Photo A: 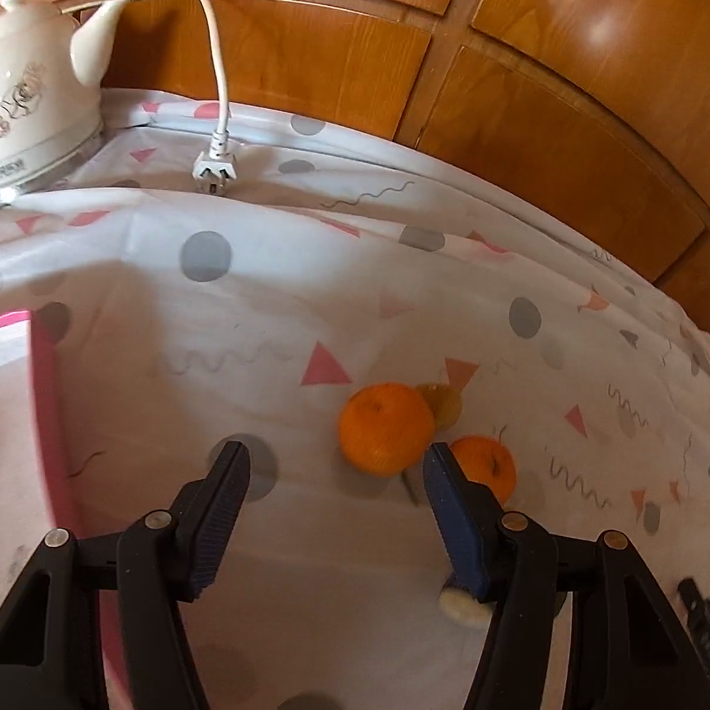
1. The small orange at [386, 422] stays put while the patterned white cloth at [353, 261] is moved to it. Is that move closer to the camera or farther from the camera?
closer
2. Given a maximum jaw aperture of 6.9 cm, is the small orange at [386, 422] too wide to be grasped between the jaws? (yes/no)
no
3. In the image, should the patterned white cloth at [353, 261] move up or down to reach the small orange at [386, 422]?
down
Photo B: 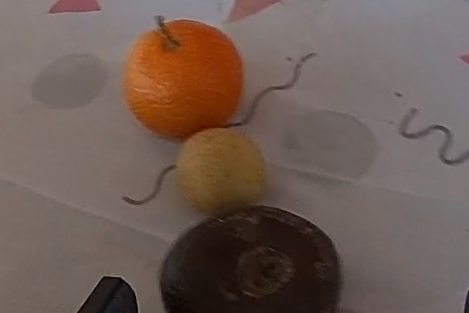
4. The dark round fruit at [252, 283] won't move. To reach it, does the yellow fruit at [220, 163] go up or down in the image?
down
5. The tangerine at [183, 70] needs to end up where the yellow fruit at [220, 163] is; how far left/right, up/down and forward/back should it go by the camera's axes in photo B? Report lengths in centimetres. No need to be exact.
1 cm right, then 3 cm down, then 1 cm back
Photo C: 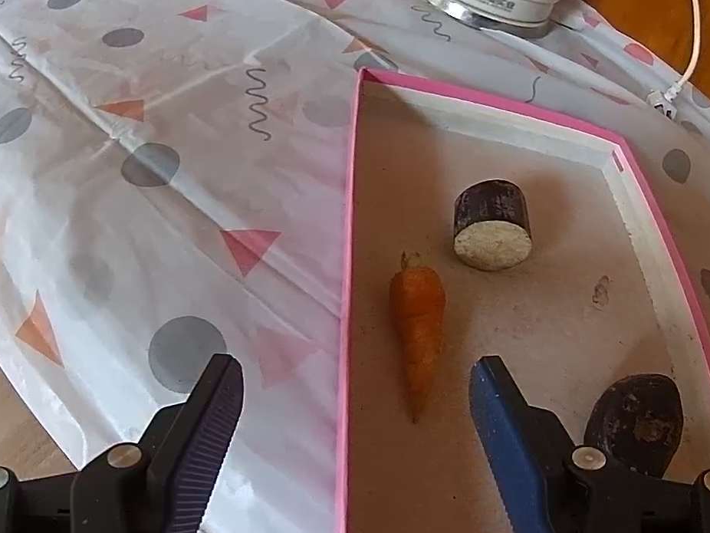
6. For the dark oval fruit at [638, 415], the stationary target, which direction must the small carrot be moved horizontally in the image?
right
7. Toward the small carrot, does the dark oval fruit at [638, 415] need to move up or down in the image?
up
